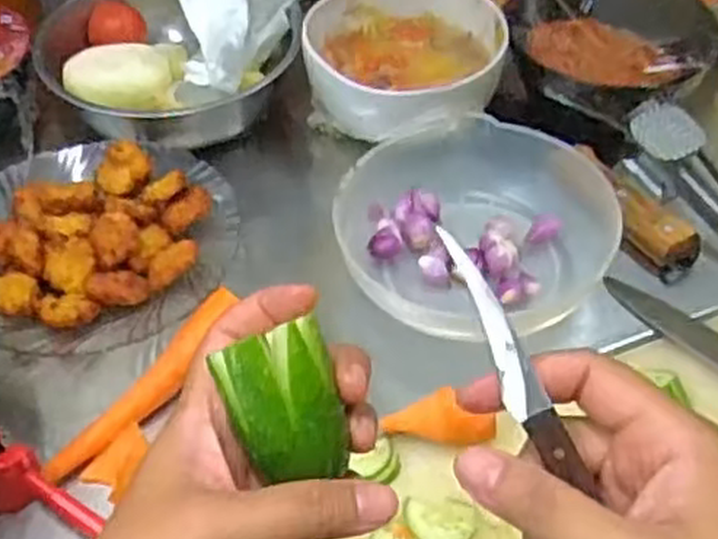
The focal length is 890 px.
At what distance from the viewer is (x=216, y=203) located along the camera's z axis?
59.7 centimetres

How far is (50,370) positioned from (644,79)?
0.459 m

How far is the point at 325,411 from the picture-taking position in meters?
0.276

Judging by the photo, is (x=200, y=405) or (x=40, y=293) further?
(x=40, y=293)

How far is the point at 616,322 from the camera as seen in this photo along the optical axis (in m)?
0.565

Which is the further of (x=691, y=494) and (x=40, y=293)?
(x=40, y=293)

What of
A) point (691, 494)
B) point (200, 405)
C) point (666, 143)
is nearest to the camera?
point (691, 494)

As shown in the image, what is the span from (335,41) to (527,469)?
0.495 m

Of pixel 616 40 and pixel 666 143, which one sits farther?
pixel 616 40

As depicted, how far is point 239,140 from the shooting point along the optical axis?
686mm

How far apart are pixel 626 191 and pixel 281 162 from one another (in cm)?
26.3

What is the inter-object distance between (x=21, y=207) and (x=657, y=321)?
0.422m

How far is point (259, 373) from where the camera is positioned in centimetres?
27.2

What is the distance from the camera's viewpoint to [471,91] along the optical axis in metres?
0.640

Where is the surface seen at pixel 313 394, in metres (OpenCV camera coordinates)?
(-0.014, 0.039, 0.275)

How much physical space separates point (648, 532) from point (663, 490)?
0.018 meters

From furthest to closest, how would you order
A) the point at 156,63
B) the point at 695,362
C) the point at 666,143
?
1. the point at 156,63
2. the point at 666,143
3. the point at 695,362

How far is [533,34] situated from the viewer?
0.740m

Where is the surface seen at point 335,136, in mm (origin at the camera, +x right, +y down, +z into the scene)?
(-18, -103, 682)

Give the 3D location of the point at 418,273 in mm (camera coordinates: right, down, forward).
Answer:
(39, 2, 581)

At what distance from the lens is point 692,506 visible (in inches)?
9.69

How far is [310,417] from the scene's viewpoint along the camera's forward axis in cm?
27.3

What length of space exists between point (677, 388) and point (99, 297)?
0.348 metres
